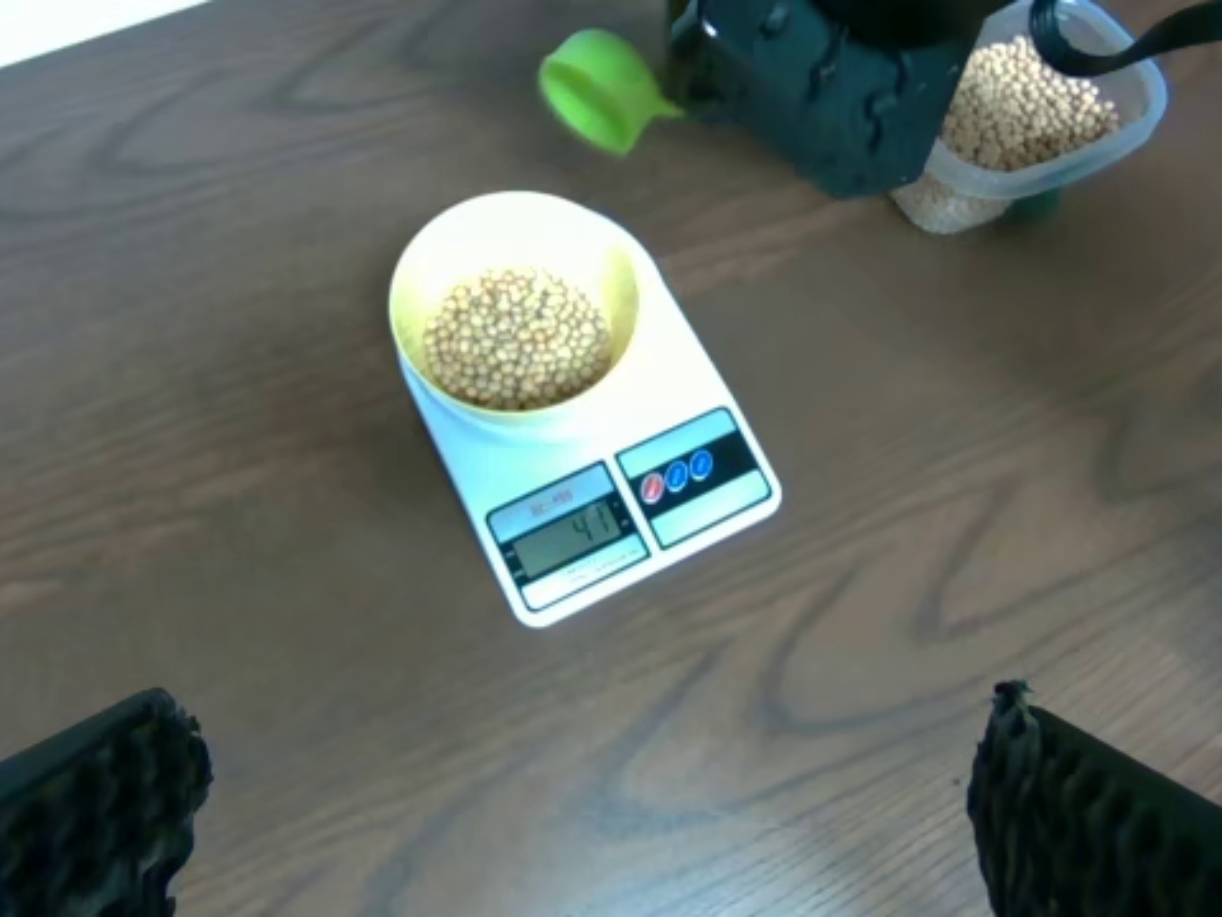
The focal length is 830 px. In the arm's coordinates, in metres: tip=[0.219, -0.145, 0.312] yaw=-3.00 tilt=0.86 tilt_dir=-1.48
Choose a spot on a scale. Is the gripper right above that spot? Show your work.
Scale: at (617, 480)
Spot straight below the gripper: (557, 793)
Offset right in the image ≈ 0.026 m
Offset up in the image ≈ 0.149 m
Image right, in the arm's axes = (cos(yaw), sin(yaw)) = (cos(-3.00), sin(-3.00)) = (-0.990, -0.141)
Image up, in the arm's axes = (-sin(yaw), cos(yaw)) = (0.141, -0.990)
Move = offset right · image right + offset up · image up = 0.026 · (-0.990, -0.141) + 0.149 · (0.141, -0.990) = (-0.005, -0.151) m
Target = tip + move = (0.219, -0.145) + (-0.005, -0.151) = (0.214, -0.296) m
Distance to move = √((-0.005)² + (-0.151)²) = 0.151 m
Lined up (within 0.02 m)? 0.151 ≥ 0.02, so no
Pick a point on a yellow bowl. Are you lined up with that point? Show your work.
Yellow bowl: at (502, 230)
Spot straight below the gripper: (557, 793)
Offset right in the image ≈ -0.035 m
Offset up in the image ≈ 0.260 m
Image right, in the arm's axes = (cos(yaw), sin(yaw)) = (cos(-3.00), sin(-3.00)) = (-0.990, -0.141)
Image up, in the arm's axes = (-sin(yaw), cos(yaw)) = (0.141, -0.990)
Move = offset right · image right + offset up · image up = -0.035 · (-0.990, -0.141) + 0.260 · (0.141, -0.990) = (0.071, -0.252) m
Target = tip + move = (0.219, -0.145) + (0.071, -0.252) = (0.290, -0.397) m
Distance to move = √(0.071² + (-0.252)²) = 0.262 m
Lined up (within 0.02 m)? 0.262 ≥ 0.02, so no
